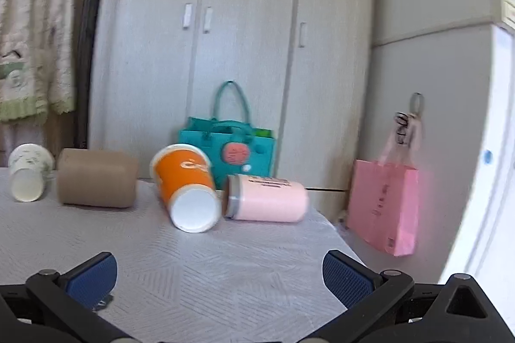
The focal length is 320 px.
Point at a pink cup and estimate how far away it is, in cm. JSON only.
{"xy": [249, 197], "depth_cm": 40.9}
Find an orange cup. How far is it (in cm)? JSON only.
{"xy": [180, 168], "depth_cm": 40.7}
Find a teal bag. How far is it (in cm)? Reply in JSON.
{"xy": [235, 147], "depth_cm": 92.7}
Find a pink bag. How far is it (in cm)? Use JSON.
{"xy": [382, 205], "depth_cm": 91.0}
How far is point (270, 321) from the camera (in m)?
0.24
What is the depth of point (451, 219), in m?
0.67
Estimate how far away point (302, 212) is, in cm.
42.9
